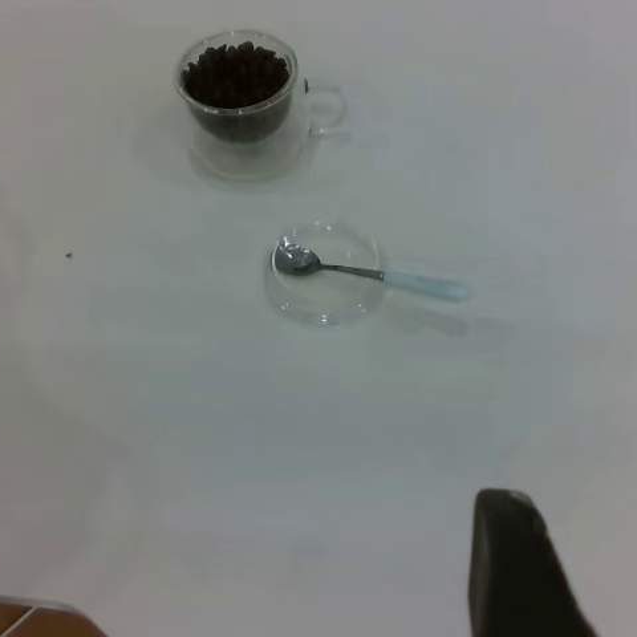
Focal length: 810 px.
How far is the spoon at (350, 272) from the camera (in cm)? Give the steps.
Physical span ~ 13.5 cm
Edge pixels: (275, 255), (464, 299)
Span in pixels = sqrt((464 - 275)**2 + (299 - 255)**2) = 194 px
Depth = focal length * physical span / span in pixels = 810 * 13.5 / 194 = 56.4 cm
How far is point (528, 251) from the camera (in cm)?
57.1
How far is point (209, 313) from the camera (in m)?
0.555
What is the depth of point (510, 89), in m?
0.657
